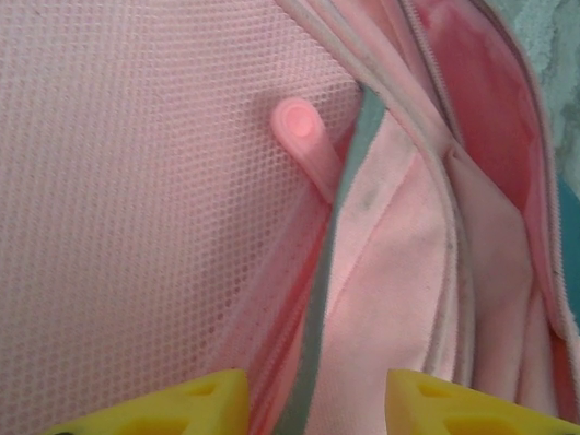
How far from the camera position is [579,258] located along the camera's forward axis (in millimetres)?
222

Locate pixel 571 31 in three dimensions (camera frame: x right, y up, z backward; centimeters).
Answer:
(19.0, 12.6, -28.1)

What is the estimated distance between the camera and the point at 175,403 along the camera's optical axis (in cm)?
7.4

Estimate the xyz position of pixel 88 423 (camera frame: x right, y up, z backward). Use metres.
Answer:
(-0.032, -0.033, -0.068)

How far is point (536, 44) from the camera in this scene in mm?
263

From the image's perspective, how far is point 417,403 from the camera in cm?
7.1

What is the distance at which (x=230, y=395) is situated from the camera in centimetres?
7.7

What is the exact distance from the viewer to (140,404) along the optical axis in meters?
0.074

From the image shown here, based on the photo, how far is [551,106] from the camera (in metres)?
0.260

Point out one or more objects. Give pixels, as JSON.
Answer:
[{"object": "grey-green trim strip", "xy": [320, 298]}]

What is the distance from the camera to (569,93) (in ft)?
0.887
